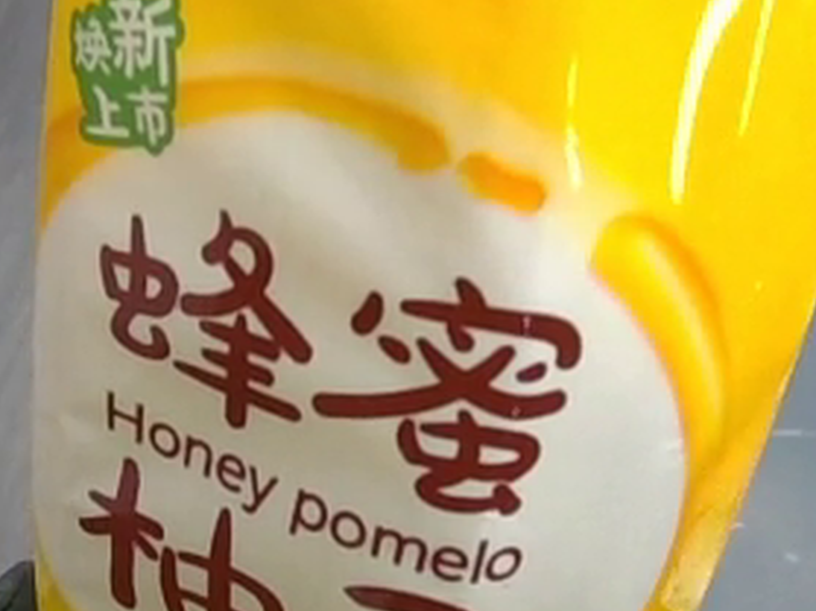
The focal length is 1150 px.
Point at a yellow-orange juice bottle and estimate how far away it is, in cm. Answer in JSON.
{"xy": [472, 51], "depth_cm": 6.6}
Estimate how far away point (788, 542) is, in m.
0.47
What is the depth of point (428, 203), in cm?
6.8
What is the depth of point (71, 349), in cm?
8.6
